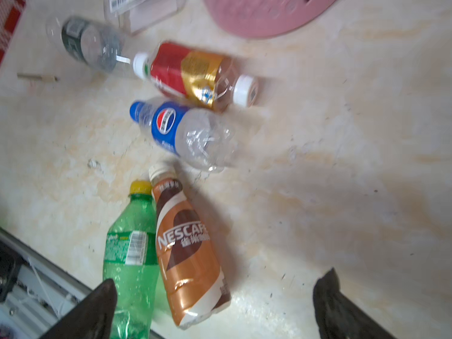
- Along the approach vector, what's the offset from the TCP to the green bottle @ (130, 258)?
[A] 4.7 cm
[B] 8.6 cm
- [B] 8.6 cm
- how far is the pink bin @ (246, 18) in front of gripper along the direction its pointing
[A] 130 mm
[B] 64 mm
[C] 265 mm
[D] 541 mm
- [C] 265 mm
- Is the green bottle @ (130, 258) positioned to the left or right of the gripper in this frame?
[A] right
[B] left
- [B] left
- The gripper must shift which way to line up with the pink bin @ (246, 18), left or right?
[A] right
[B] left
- [A] right
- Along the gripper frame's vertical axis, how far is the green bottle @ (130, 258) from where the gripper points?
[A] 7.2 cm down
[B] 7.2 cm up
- [A] 7.2 cm down
